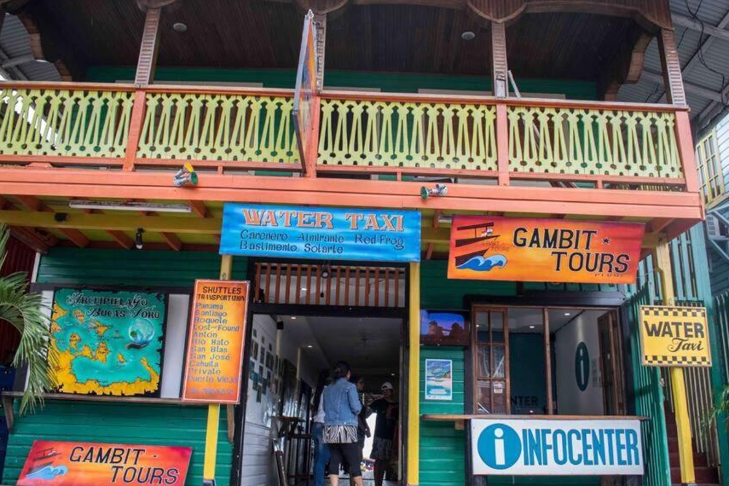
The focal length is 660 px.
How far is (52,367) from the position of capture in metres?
9.04

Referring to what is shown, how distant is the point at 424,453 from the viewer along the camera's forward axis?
9034 millimetres

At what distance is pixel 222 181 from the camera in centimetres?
801

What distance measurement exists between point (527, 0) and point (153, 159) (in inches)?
210

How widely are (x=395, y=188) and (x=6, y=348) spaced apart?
6951 mm

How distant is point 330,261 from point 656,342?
14.6 ft

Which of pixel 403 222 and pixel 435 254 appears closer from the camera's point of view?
pixel 403 222

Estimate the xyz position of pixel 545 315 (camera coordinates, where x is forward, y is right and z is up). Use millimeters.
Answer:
(9604, 2667, -1062)

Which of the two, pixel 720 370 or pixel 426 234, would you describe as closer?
pixel 426 234

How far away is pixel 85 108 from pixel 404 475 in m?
6.28

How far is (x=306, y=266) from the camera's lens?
956cm

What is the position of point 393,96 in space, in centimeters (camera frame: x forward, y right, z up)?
(826, 37, 185)

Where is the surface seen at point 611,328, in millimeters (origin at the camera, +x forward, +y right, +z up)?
(9706, 3697, -1281)

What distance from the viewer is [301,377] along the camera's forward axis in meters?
14.8

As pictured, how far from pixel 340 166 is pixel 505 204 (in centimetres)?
206

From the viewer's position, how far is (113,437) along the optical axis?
30.0ft

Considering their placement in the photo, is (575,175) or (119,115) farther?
(119,115)

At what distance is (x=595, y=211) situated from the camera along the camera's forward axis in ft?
25.9

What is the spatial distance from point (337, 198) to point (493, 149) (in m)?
2.06

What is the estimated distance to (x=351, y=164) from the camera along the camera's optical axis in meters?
8.16

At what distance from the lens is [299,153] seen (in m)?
7.57
